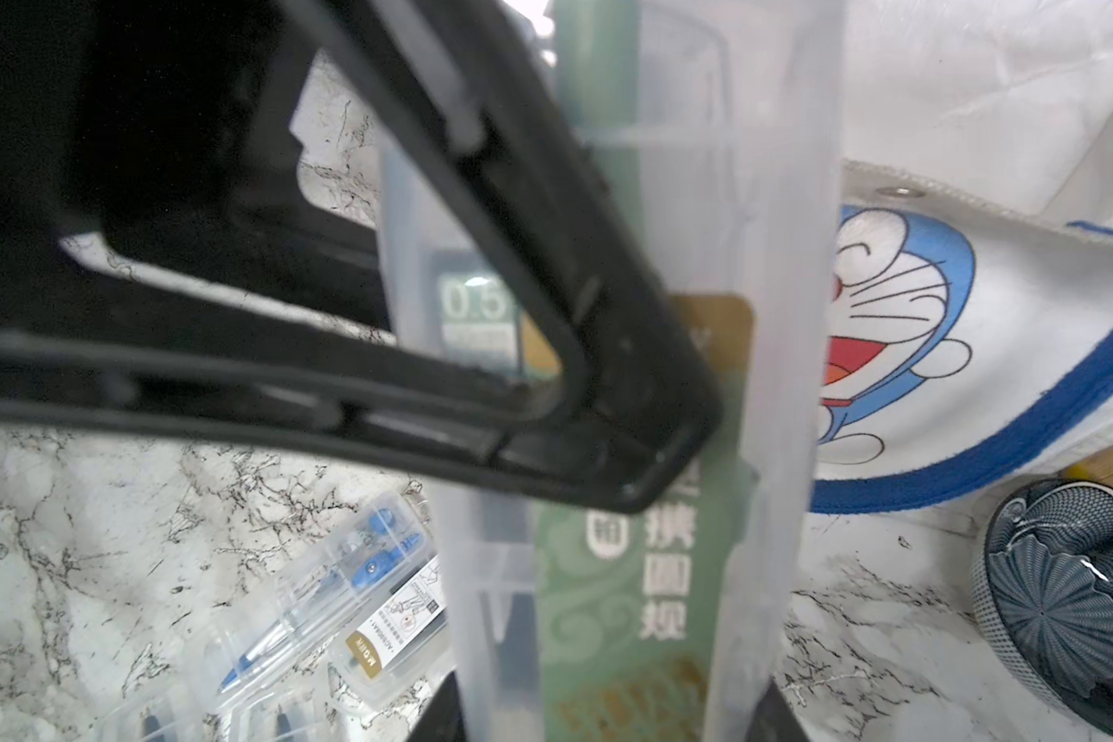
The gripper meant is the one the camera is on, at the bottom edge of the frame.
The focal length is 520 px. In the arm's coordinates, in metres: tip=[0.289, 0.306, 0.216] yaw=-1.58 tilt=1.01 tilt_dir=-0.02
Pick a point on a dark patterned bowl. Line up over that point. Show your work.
Dark patterned bowl: at (1110, 617)
Where the gripper would land: (594, 732)
Gap right in the image ≈ 0.275 m
Gap up in the image ≈ 0.052 m
Image right, in the arm's axes = (cos(yaw), sin(yaw)) = (cos(-1.58), sin(-1.58)) = (-0.009, -1.000)
Image up, in the arm's axes = (-sin(yaw), cos(yaw)) = (1.000, -0.009)
Move = gap right × image right + gap up × image up = 0.275 × (-0.009, -1.000) + 0.052 × (1.000, -0.009) = (0.050, -0.275) m
Target = tip + move = (0.289, 0.306) + (0.050, -0.275) = (0.339, 0.031) m
Length of the move = √(0.050² + (-0.275)²) = 0.280 m
Lined up before the move (within 0.02 m)? 0.280 ≥ 0.02, so no
